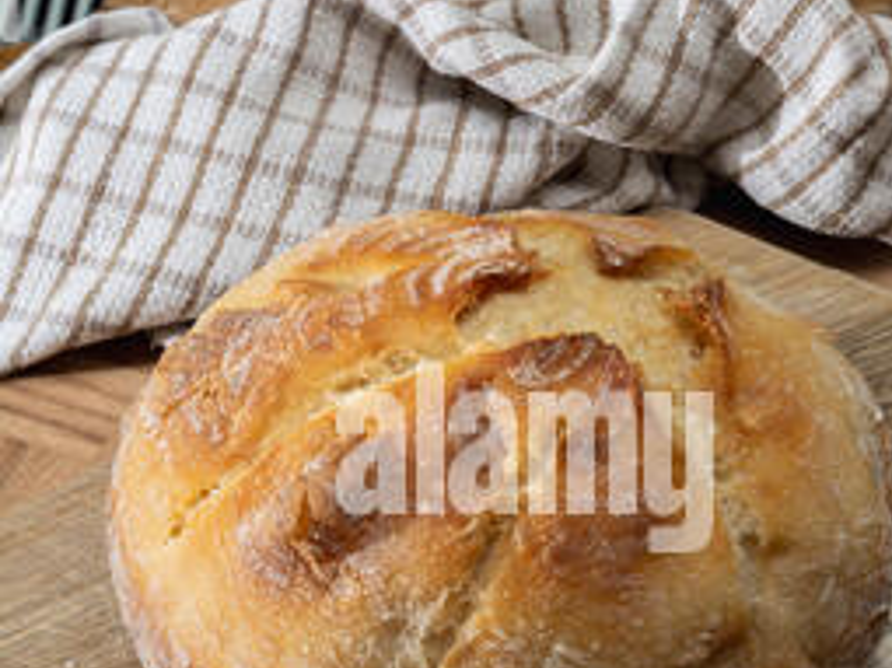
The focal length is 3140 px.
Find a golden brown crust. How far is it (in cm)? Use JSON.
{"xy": [498, 599], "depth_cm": 80.8}
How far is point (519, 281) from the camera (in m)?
0.860
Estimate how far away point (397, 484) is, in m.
0.814
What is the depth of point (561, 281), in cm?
86.7
